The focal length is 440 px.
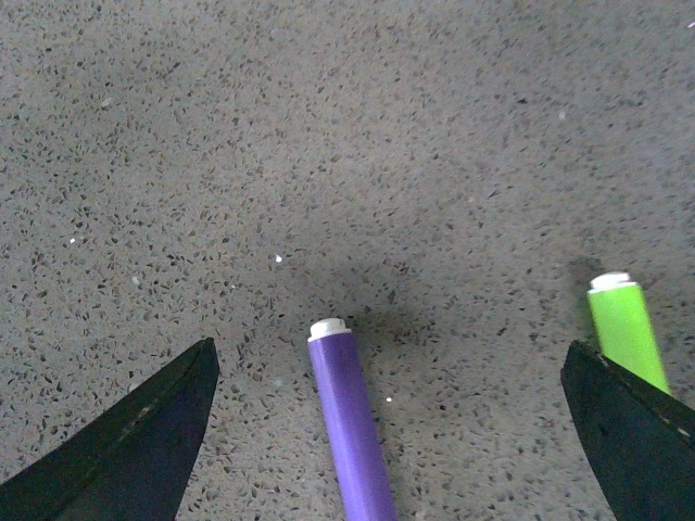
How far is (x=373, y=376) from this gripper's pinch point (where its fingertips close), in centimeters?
4.8

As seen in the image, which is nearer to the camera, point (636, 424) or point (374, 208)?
point (636, 424)

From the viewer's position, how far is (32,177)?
17.7 cm

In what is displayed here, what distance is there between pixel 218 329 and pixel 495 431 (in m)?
0.10

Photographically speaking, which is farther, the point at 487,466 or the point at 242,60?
the point at 242,60

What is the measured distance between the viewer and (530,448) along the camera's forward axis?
13.9 centimetres

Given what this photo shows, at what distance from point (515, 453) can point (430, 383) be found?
34 mm

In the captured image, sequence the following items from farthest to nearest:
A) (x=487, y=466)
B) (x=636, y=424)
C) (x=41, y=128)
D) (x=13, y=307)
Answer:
(x=41, y=128) > (x=13, y=307) > (x=487, y=466) > (x=636, y=424)

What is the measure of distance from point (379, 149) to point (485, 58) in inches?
2.40

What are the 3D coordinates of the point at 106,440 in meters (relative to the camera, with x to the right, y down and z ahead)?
(-0.037, 0.027, 0.066)

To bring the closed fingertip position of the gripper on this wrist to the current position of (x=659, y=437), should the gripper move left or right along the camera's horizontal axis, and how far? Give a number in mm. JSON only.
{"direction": "right", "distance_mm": 44}

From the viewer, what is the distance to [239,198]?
0.552 feet

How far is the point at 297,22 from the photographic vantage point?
19.0 centimetres

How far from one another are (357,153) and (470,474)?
12.1cm

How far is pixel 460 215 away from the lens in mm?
161

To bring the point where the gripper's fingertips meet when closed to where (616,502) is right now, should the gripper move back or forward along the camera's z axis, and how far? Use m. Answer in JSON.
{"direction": "back", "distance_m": 0.018}

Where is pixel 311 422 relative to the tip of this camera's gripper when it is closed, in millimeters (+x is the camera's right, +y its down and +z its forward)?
(-21, 31, 44)

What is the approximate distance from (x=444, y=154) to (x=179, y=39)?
12.8cm

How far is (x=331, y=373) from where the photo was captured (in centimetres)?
13.8

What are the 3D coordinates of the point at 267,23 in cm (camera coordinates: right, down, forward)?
(-3.5, -10.8, 19.1)

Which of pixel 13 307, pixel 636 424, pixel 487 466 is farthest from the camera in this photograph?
pixel 13 307

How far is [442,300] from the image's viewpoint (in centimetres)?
15.3

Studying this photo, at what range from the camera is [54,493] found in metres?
0.06

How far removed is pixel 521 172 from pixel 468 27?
70 millimetres

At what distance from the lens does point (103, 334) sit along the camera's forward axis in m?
0.16

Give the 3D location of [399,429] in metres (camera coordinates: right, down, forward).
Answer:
(0.017, 0.054, 0.143)

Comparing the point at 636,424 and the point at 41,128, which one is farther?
the point at 41,128
